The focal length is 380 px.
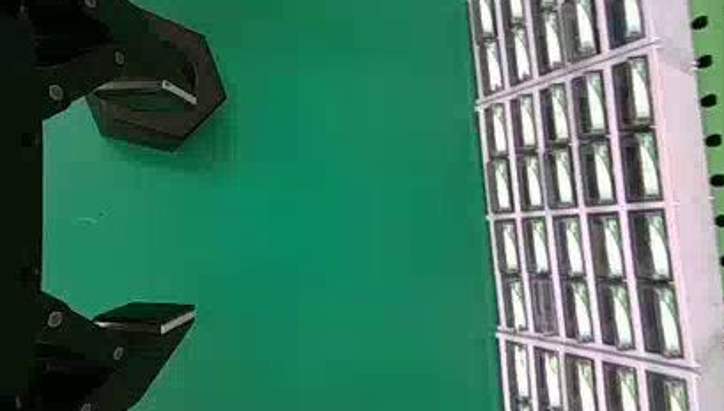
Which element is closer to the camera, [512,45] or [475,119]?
[512,45]

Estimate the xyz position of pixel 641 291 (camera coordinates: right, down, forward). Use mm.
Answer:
(301, 93, 406)

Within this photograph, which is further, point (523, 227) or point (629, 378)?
point (523, 227)

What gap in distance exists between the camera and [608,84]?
0.419m

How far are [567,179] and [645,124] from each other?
0.095 meters

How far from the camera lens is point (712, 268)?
17.65 inches

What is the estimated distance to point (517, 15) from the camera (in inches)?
19.76

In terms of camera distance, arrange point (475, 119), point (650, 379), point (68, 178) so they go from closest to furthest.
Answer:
point (68, 178)
point (650, 379)
point (475, 119)

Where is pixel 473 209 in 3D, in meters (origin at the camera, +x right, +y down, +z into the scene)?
(0.160, 0.006, 0.549)

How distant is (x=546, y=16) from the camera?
0.470m

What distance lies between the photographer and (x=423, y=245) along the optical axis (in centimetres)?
50.7

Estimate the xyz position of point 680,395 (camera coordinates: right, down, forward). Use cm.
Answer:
(31.7, 19.0, 37.5)

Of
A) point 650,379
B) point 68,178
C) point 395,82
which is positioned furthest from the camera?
point 395,82

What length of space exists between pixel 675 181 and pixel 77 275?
0.558 m

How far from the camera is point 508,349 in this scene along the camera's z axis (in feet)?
1.737

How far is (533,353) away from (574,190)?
0.221m

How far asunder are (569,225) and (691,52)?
0.268 meters

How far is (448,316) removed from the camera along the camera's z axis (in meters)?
0.515

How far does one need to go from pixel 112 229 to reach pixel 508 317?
488mm

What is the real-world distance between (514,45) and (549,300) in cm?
33.9

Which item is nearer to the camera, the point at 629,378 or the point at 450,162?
the point at 629,378

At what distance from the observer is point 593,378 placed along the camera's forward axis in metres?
0.441

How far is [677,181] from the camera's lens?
0.393 m
